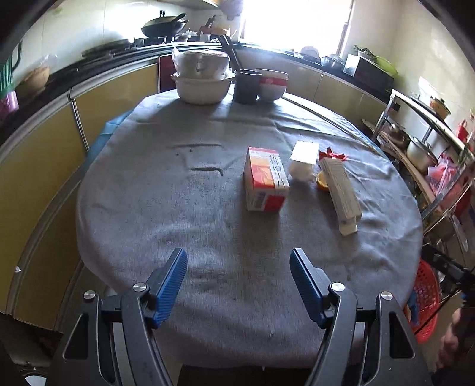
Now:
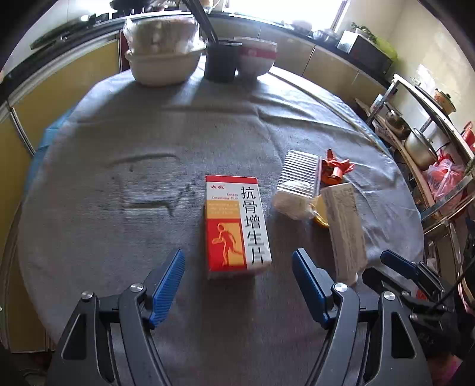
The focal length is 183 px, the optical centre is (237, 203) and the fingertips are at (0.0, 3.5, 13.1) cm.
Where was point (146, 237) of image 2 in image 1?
[204, 185]
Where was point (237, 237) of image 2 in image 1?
[268, 174]
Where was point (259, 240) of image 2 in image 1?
[282, 177]
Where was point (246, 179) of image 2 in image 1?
[271, 151]
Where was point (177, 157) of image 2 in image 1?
[222, 146]
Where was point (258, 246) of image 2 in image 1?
[281, 179]
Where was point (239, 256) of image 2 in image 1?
[270, 181]
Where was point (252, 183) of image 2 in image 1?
[275, 153]
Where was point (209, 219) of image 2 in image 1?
[251, 164]
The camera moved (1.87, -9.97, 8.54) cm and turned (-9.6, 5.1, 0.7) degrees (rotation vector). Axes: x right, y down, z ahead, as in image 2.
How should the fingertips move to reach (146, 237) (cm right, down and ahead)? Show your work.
In image 1: (204, 185)
Lens distortion: noticeable, but triangulation still works here
With the camera's turn undone = (204, 185) rotated by (9.6, -5.1, -0.7) degrees = (185, 153)
Disparity in y = 153 - 237 = -84 px
Pixels from centre = 153 - 203 = -50 px
Depth = (focal length * move down - pixels from centre * move ahead) / disparity = (183 * (-9.97) - (-50) * 8.54) / (-84) = (-1824.51 - (-427)) / (-84) = -1397.51 / (-84) = 16.6 cm
Right of the camera ~ -9.2 cm
Down from the camera ~ 3.3 cm
Offset = (right, down, depth) - fingertips = (-9.2, 3.3, 16.6) - (0.0, 3.5, 13.1) = (-9.2, -0.2, 3.5) cm
Between the fingers? no
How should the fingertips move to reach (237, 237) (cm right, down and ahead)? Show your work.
In image 1: (268, 174)
Lens distortion: small
With the camera's turn undone = (268, 174) rotated by (9.6, -5.1, -0.7) degrees = (252, 142)
Disparity in y = 142 - 237 = -95 px
Pixels from centre = 142 - 203 = -61 px
Depth = (focal length * move down - pixels from centre * move ahead) / disparity = (183 * (-9.97) - (-61) * 8.54) / (-95) = (-1824.51 - (-520.94)) / (-95) = -1303.57 / (-95) = 13.7 cm
Right of the camera = (x - centre x) * depth / focal length = (237 - 237) * 13.7 / 183 = 0.0 cm
Down from the camera = (y - centre y) * depth / focal length = (237 - 203) * 13.7 / 183 = 2.5 cm
Offset = (right, down, depth) - fingertips = (0.0, 2.5, 13.7) - (0.0, 3.5, 13.1) = (0.0, -1.0, 0.6) cm
Between the fingers? maybe
